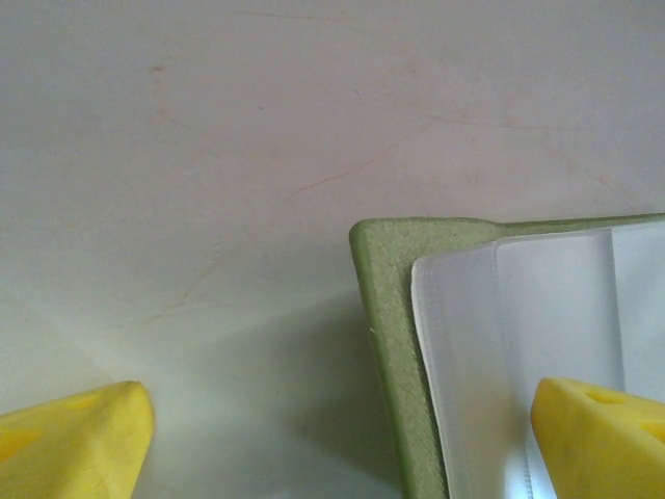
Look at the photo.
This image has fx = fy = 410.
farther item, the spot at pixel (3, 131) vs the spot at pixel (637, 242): spot at pixel (637, 242)
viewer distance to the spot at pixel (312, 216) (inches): 4
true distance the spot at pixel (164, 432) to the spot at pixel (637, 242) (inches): 7
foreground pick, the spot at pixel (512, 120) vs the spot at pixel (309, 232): spot at pixel (309, 232)
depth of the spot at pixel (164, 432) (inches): 4
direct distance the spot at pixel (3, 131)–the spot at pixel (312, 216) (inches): 3
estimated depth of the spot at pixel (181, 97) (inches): 4
